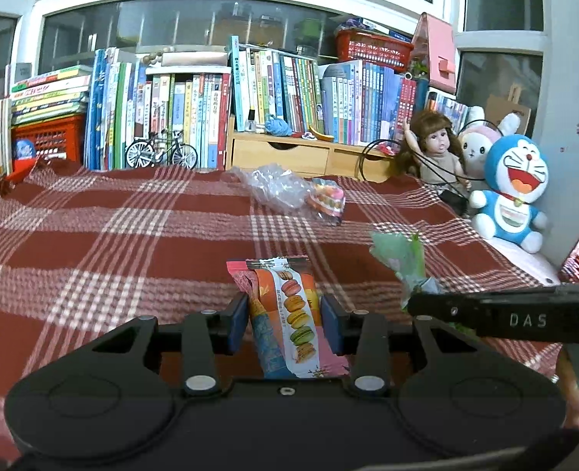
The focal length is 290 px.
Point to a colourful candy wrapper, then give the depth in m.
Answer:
(327, 203), 0.423 m

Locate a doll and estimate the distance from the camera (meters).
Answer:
[435, 149], 0.614 meters

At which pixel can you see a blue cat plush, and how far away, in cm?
(512, 187), 46.3 cm

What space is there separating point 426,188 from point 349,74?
0.339 metres

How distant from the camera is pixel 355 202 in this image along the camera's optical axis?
553mm

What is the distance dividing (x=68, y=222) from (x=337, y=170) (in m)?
0.606

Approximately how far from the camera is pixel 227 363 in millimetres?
194

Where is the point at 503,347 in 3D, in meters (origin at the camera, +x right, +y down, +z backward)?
(0.227, 0.120, -0.226)

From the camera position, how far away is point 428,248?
1.346 ft

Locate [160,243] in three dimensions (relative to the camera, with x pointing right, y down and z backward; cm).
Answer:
(-15.4, 0.9, -32.1)

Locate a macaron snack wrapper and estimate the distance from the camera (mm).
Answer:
(293, 295), 148 mm

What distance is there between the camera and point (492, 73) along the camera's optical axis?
628 millimetres

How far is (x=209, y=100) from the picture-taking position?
602 millimetres

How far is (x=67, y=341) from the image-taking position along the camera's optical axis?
0.168 meters

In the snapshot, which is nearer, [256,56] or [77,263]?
[77,263]

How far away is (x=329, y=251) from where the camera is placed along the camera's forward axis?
366mm

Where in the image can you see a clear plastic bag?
[273,183]

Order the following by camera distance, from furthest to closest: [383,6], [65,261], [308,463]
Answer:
[383,6]
[65,261]
[308,463]

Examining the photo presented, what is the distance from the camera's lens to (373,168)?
724mm

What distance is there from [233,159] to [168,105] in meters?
0.211

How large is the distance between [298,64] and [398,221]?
0.466 metres

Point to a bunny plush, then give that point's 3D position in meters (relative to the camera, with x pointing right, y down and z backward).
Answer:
(478, 141), at (0.487, -0.238, -0.596)

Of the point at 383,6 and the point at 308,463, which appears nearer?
the point at 308,463
